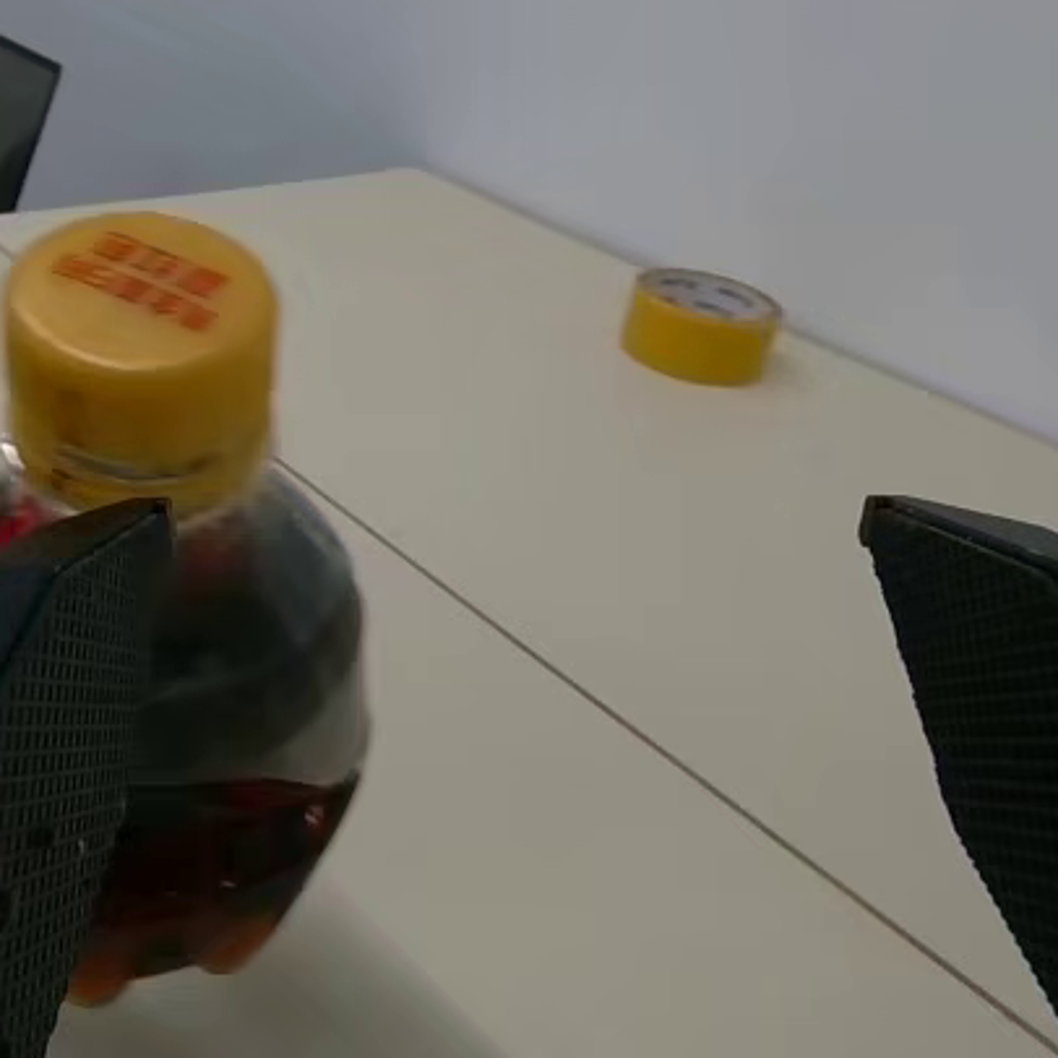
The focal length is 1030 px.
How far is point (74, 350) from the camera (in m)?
0.099
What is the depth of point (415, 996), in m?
0.237
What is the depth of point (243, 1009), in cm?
22.9
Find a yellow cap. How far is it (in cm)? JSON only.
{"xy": [142, 316], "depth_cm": 10.4}
